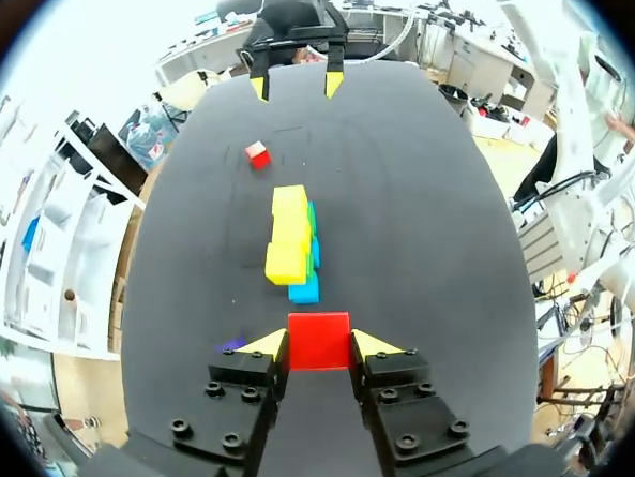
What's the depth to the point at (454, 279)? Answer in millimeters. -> 253mm.
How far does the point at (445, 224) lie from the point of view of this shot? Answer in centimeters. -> 28.6cm.
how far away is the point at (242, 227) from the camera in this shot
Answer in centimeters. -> 31.7cm.
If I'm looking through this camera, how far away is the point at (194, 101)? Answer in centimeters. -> 123.9cm.
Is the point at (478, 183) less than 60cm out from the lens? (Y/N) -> Y.
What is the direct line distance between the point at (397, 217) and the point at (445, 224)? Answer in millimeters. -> 74mm.
